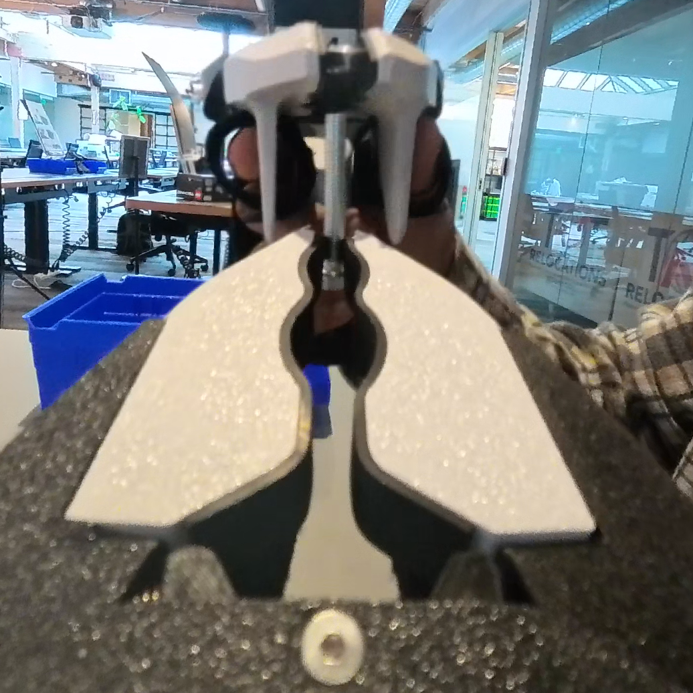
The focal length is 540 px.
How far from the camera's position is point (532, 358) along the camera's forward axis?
90 millimetres

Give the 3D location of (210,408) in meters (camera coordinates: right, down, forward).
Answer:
(-0.020, 0.008, 0.080)

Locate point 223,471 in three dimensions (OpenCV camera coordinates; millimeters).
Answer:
(-16, 15, 72)

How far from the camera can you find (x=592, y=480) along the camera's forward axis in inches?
2.88

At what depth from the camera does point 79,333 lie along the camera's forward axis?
1.645 ft

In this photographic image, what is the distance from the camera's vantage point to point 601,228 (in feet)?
11.57

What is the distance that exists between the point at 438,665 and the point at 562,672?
1.1 centimetres

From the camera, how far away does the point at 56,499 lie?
6.8 centimetres

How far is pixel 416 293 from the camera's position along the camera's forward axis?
4.08 inches

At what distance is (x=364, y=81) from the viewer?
4.68 inches

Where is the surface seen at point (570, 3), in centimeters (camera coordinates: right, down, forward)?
(160.5, -247.3, 358.1)

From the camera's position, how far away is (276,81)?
123mm

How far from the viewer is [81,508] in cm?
6.8
